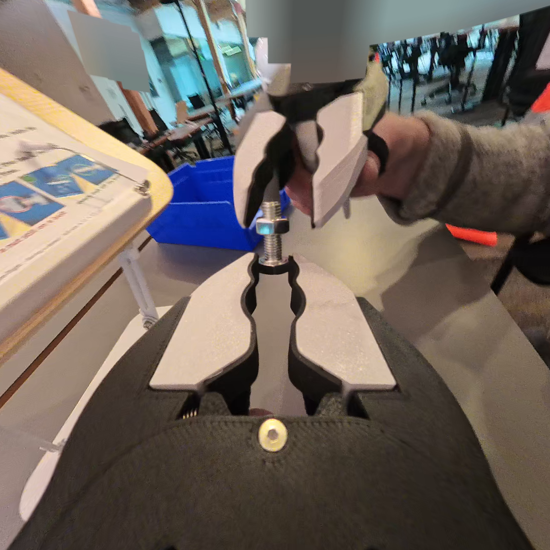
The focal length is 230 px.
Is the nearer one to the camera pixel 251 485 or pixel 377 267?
pixel 251 485

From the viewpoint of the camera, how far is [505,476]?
0.493ft

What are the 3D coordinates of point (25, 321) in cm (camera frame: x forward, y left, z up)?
(13.1, 14.2, -2.7)

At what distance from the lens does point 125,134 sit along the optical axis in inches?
122.69

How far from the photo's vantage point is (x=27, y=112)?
207 millimetres

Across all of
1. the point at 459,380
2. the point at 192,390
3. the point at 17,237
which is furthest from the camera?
the point at 459,380

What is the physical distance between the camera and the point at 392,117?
0.642 ft

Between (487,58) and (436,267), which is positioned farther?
(487,58)

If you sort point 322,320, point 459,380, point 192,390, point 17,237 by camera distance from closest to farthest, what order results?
point 192,390
point 322,320
point 17,237
point 459,380

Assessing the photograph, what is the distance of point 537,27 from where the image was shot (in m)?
0.433

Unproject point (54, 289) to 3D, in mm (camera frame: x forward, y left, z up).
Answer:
(142, 136, -9)

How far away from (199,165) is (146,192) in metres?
0.428

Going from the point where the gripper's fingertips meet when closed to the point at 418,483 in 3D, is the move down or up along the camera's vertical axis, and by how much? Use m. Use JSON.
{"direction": "down", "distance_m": 0.049}

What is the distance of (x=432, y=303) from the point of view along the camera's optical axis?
0.252 metres

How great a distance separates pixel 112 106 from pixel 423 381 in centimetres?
704.4

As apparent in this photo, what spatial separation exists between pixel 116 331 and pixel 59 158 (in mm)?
239

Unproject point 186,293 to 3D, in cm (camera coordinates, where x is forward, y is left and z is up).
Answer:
(37.0, 14.2, -3.0)

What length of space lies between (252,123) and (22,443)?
0.396 metres

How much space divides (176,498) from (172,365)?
32mm

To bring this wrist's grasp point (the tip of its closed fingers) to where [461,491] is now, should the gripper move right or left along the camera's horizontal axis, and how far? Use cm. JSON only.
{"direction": "right", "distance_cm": 3.6}

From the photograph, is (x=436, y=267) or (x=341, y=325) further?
(x=436, y=267)

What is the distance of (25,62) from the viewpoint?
14.356 ft

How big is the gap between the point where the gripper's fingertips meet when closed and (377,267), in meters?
0.217

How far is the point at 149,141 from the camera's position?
7.906 ft

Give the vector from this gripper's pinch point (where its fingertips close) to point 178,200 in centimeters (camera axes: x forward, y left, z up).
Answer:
(43.0, 24.0, 17.4)

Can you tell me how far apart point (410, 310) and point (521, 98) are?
2.795 meters

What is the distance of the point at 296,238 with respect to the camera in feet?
1.338
